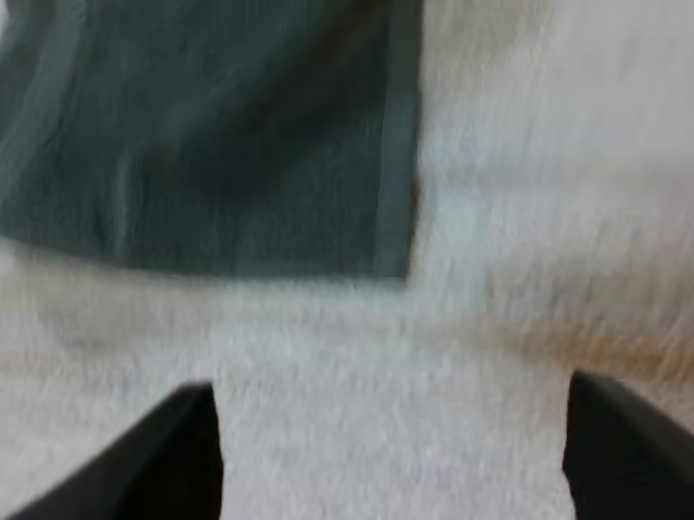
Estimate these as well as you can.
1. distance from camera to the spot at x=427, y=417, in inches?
10.1
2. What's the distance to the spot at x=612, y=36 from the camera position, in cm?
24.6
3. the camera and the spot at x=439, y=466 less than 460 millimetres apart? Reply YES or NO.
YES
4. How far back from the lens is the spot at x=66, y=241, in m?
0.347
